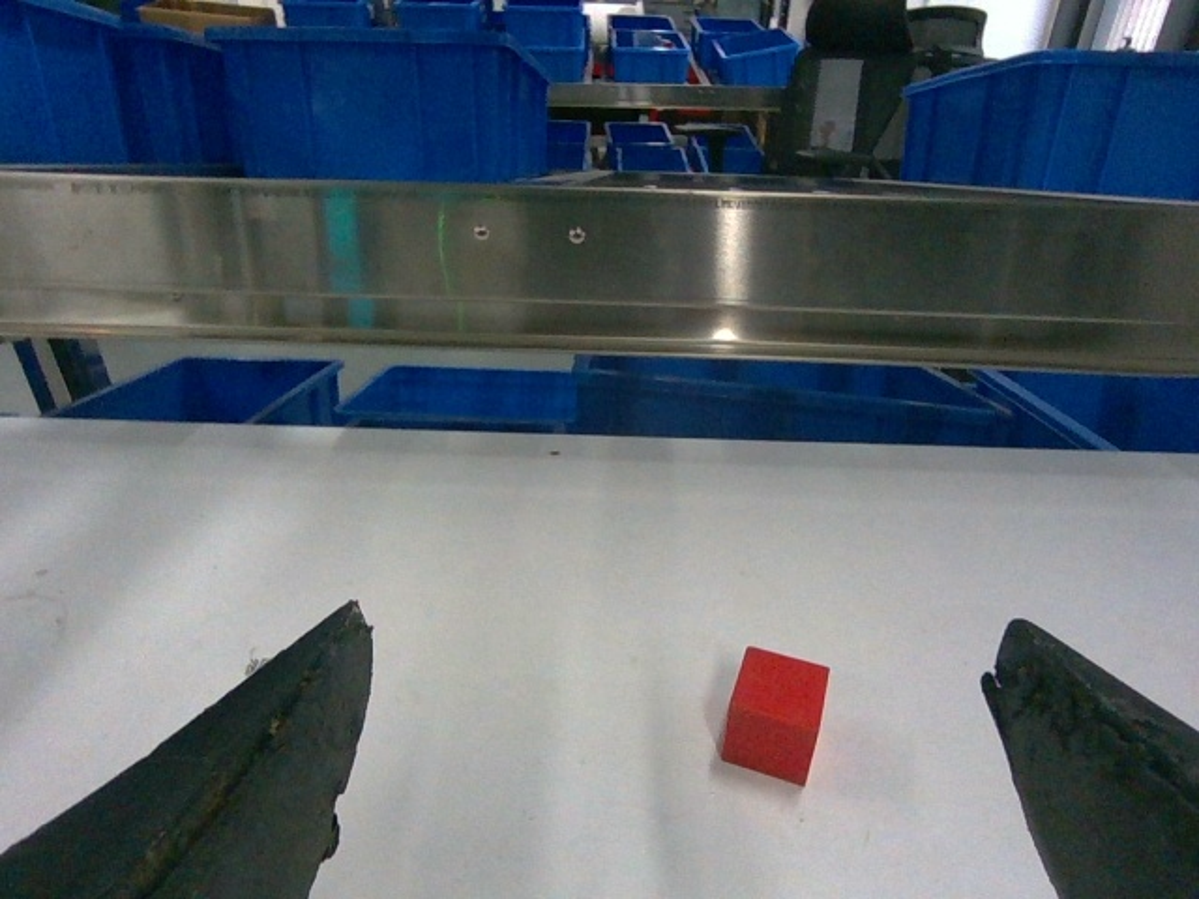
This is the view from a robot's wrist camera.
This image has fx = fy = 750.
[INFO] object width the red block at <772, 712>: 0.034 m
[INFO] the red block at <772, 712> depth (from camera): 0.291 m
